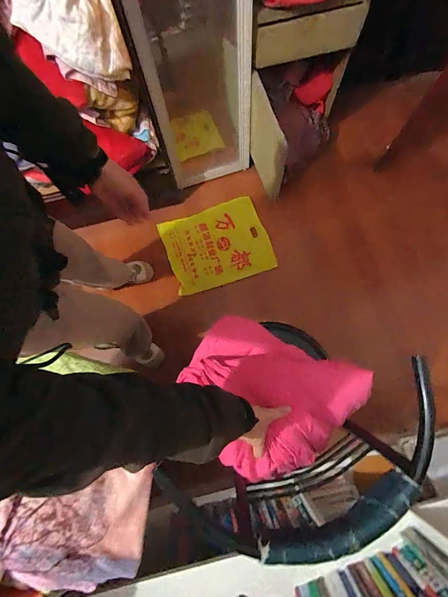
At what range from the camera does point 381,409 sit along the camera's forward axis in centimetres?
126.1

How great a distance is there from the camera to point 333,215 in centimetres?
170.4

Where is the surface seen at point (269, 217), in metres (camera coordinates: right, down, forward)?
(0.280, -0.503, 1.804)

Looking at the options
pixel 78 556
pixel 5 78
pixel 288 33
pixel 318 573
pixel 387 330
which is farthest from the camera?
pixel 387 330

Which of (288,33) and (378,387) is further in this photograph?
(378,387)

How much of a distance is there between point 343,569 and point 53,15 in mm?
1435

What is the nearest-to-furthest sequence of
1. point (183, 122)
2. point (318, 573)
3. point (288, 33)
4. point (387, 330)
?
point (318, 573)
point (288, 33)
point (387, 330)
point (183, 122)

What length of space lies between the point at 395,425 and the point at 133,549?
108.1 cm

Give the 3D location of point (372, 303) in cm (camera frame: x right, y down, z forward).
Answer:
(78.6, 2.8, 154.7)

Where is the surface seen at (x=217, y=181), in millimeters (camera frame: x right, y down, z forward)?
(-31, -573, 1437)

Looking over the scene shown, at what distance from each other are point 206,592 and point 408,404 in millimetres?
1033

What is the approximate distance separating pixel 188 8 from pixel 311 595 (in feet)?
9.017

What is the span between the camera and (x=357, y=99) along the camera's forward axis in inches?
52.69

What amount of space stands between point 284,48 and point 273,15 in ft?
0.352

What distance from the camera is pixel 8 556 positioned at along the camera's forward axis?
500mm

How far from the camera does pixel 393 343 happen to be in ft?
4.638

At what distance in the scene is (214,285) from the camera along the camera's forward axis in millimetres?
1288

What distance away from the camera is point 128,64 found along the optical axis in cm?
85.7

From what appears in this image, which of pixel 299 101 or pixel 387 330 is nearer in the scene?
pixel 299 101

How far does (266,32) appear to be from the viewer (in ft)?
3.181

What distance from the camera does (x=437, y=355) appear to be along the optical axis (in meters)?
1.321

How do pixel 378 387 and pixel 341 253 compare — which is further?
pixel 341 253

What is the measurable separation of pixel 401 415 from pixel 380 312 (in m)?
0.513
